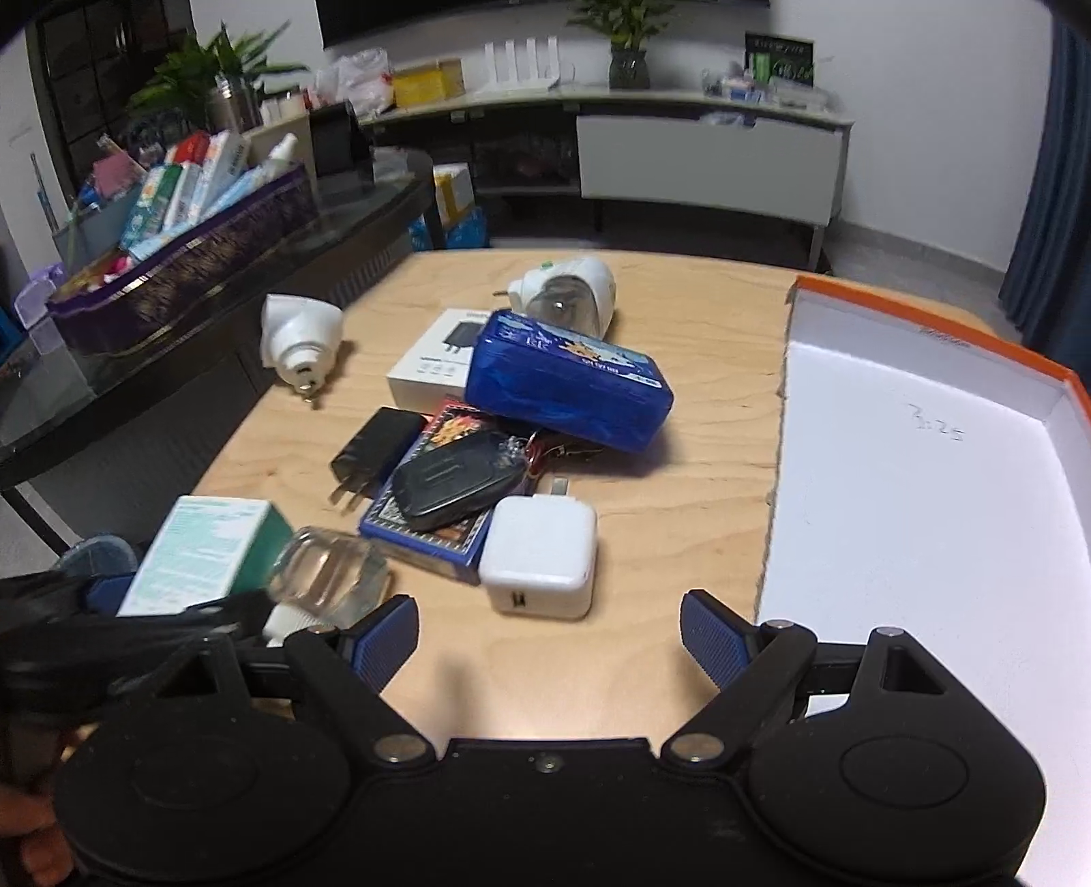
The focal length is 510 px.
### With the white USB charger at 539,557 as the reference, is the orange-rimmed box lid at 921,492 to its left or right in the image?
right

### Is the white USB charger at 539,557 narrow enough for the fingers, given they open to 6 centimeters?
yep

